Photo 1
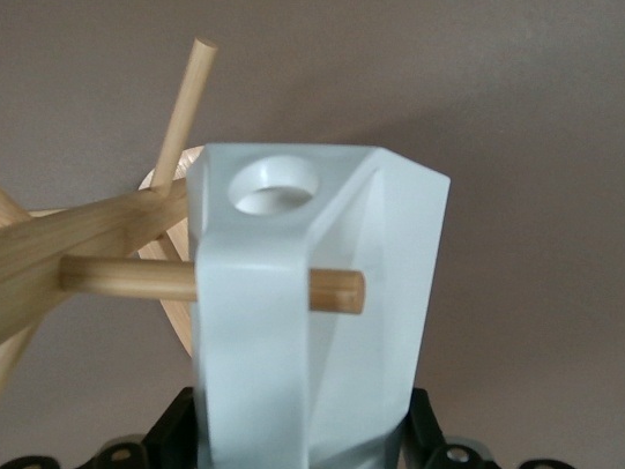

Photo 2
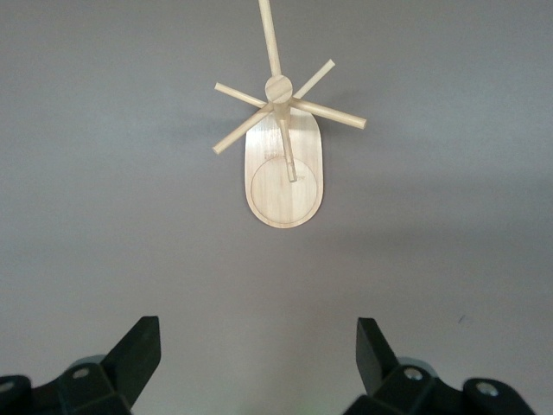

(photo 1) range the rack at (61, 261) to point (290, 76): 0.278 m.
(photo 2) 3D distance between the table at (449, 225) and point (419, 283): 0.121 m.
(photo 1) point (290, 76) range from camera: 0.358 m.
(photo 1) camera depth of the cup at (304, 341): 0.081 m.
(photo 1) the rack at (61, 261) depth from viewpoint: 0.117 m.
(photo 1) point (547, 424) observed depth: 0.432 m.
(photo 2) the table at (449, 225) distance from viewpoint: 0.610 m.
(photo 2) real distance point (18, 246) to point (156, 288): 0.273 m.
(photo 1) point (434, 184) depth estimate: 0.122 m.
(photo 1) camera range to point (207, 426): 0.129 m.
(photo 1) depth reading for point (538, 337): 0.413 m.
